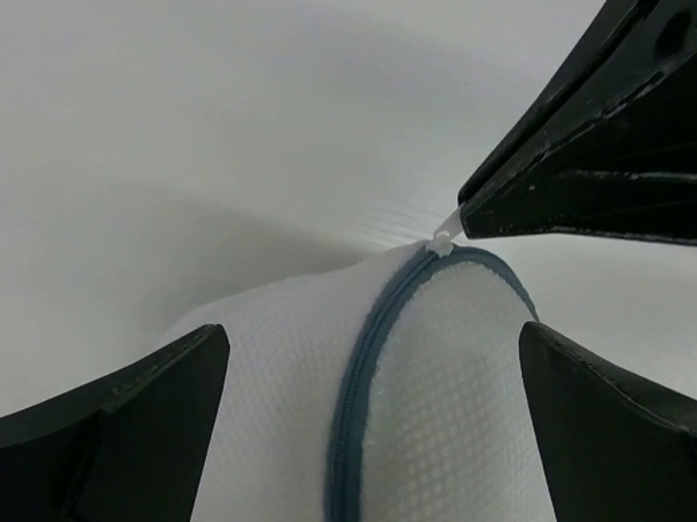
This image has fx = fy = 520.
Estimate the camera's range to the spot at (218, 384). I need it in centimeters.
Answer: The camera is 14.3 cm from the spot at (218, 384).
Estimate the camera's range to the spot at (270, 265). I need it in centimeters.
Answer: The camera is 31.9 cm from the spot at (270, 265).
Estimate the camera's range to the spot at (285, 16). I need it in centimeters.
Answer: The camera is 35.4 cm from the spot at (285, 16).
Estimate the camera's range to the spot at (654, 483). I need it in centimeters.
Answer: The camera is 7.5 cm from the spot at (654, 483).
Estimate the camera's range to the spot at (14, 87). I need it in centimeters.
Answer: The camera is 32.8 cm from the spot at (14, 87).
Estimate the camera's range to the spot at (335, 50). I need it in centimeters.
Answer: The camera is 35.1 cm from the spot at (335, 50).
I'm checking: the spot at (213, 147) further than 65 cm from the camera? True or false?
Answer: false
